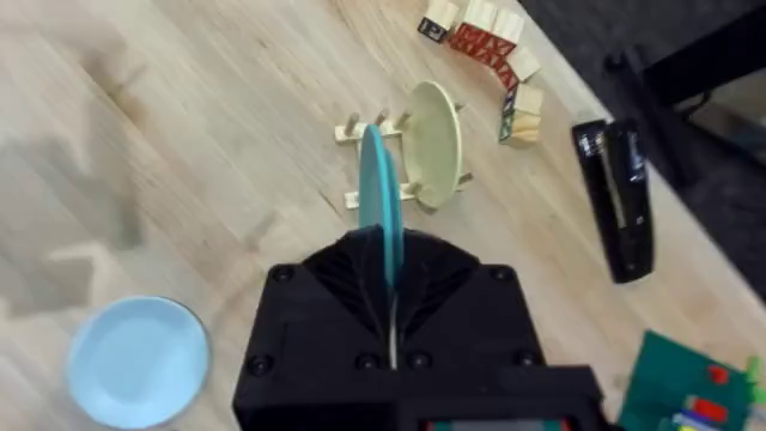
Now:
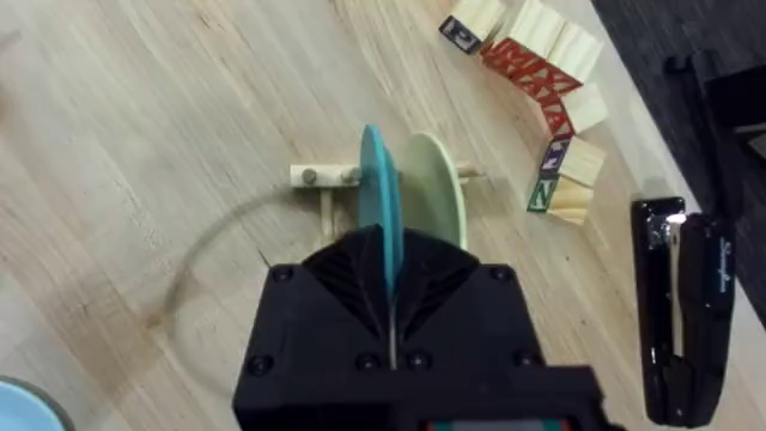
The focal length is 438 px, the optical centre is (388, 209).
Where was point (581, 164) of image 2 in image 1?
[528, 101]
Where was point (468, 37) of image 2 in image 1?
[438, 30]
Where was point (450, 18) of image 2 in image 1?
[424, 19]
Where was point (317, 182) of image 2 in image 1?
[353, 135]
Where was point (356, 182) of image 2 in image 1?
hidden
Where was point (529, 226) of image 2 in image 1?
[502, 152]
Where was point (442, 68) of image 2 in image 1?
[423, 54]
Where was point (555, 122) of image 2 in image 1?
[506, 79]
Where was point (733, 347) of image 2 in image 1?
[666, 224]
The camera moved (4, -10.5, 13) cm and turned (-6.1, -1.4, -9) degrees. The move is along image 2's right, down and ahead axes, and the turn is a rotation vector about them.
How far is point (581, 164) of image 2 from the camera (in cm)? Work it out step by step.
In image 1: (528, 101)
Lens distortion: small
Corrected for the turn = (528, 101) rotated by (6.1, 1.4, 9) degrees = (564, 74)
Disparity in y = 74 - 164 = -90 px
Pixels from centre = 74 - 209 = -135 px
Depth = (focal length · move down - pixels from centre · move ahead) / disparity = (438 · (-10.5) - (-135) · 13) / (-90) = (-4599 - (-1755)) / (-90) = -2844 / (-90) = 31.6 cm
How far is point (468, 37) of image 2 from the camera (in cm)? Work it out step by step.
In image 1: (438, 30)
Lens distortion: small
Corrected for the turn = (438, 30) rotated by (6.1, 1.4, 9) degrees = (484, -16)
Disparity in y = -16 - 37 = -53 px
Pixels from centre = -16 - 209 = -225 px
Depth = (focal length · move down - pixels from centre · move ahead) / disparity = (438 · (-10.5) - (-225) · 13) / (-53) = (-4599 - (-2925)) / (-53) = -1674 / (-53) = 31.6 cm
